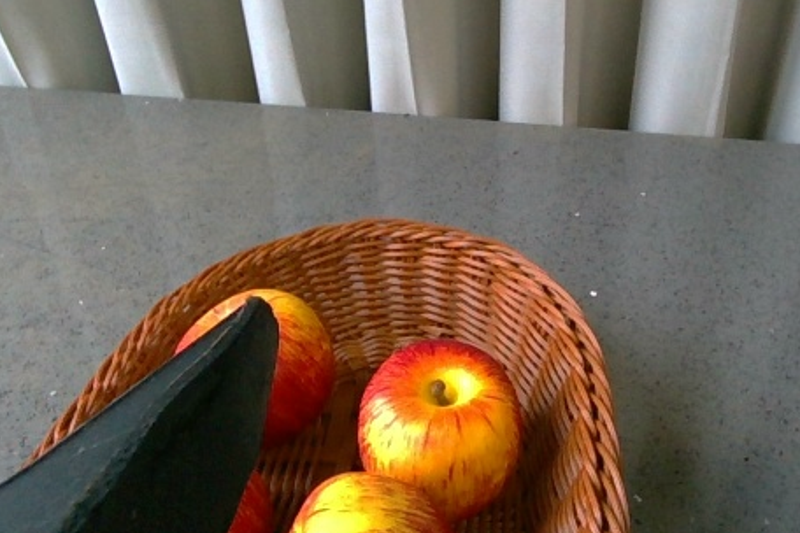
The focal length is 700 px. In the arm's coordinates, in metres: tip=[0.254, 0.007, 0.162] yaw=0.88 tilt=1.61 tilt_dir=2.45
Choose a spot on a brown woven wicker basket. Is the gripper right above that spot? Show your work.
Brown woven wicker basket: pixel (571, 360)
Where the gripper would land: below the image
Gap right in the image ≈ 0.034 m
Gap up in the image ≈ 0.169 m
Image right, in the arm's axes = (cos(yaw), sin(yaw)) = (cos(0.88), sin(0.88)) = (0.637, 0.771)
Image up, in the arm's axes = (-sin(yaw), cos(yaw)) = (-0.771, 0.637)
Move = gap right · image right + gap up · image up = 0.034 · (0.637, 0.771) + 0.169 · (-0.771, 0.637) = (-0.109, 0.134) m
Target = tip + move = (0.254, 0.007) + (-0.109, 0.134) = (0.145, 0.141) m
Length of the move = √((-0.109)² + 0.134²) = 0.173 m
Lined up (within 0.02 m)? 0.173 ≥ 0.02, so no
